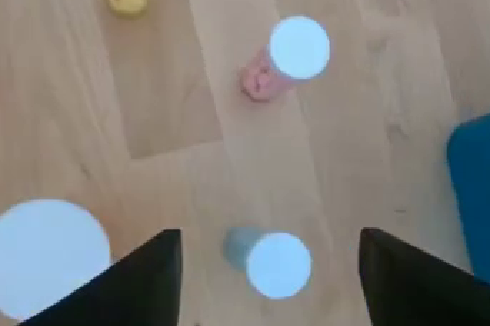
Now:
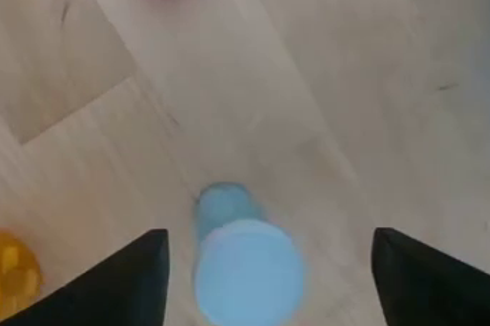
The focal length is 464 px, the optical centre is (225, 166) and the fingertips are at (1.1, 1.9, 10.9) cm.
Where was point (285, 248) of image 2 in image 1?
[301, 256]
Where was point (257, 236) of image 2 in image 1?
[288, 242]
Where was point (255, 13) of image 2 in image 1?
[299, 130]
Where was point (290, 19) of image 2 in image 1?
[320, 141]
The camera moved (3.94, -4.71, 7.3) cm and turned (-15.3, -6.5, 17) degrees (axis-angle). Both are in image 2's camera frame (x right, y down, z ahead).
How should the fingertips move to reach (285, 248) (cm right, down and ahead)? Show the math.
Match in image 1: (301, 256)
Lens distortion: small
Corrected for the turn = (301, 256) rotated by (15.3, 6.5, -17) degrees = (360, 99)
Parallax in y = 99 - 248 = -149 px
Pixels from centre = 99 - 166 = -67 px
Depth = (focal length * move down - pixels from centre * move ahead) / parallax = (464 * (-4.71) - (-67) * 7.3) / (-149) = (-2185.44 - (-489.1)) / (-149) = -1696.34 / (-149) = 11.4 cm
Right of the camera = (x - centre x) * depth / focal length = (285 - 225) * 11.4 / 464 = 1.5 cm
Down from the camera = (y - centre y) * depth / focal length = (248 - 166) * 11.4 / 464 = 2.0 cm
From the fingertips = (right, down, depth) - fingertips = (1.5, 2.0, 11.4) - (1.1, 1.9, 10.9) = (0.4, 0.1, 0.5) cm
Would the fingertips close on that exact spot? yes
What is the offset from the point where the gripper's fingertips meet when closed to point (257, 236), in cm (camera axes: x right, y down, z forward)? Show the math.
Match in image 1: (288, 242)
Lens distortion: small
Corrected for the turn = (288, 242) rotated by (15.3, 6.5, -17) degrees = (344, 89)
Parallax in y = 89 - 236 = -147 px
Pixels from centre = 89 - 166 = -77 px
Depth = (focal length * move down - pixels from centre * move ahead) / parallax = (464 * (-4.71) - (-77) * 7.3) / (-147) = (-2185.44 - (-562.1)) / (-147) = -1623.34 / (-147) = 11.0 cm
Right of the camera = (x - centre x) * depth / focal length = (257 - 225) * 11.0 / 464 = 0.8 cm
Down from the camera = (y - centre y) * depth / focal length = (236 - 166) * 11.0 / 464 = 1.7 cm
From the fingertips = (right, down, depth) - fingertips = (0.8, 1.7, 11.0) - (1.1, 1.9, 10.9) = (-0.3, -0.2, 0.1) cm
Would the fingertips close on that exact spot? yes
